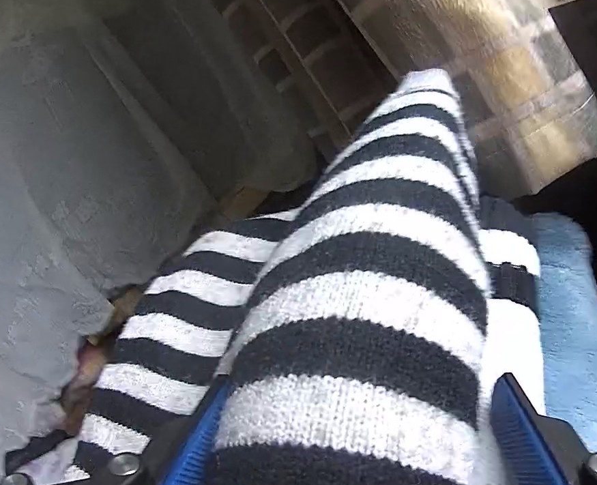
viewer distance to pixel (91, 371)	71 cm
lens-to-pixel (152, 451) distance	8 cm
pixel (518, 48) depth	16 cm
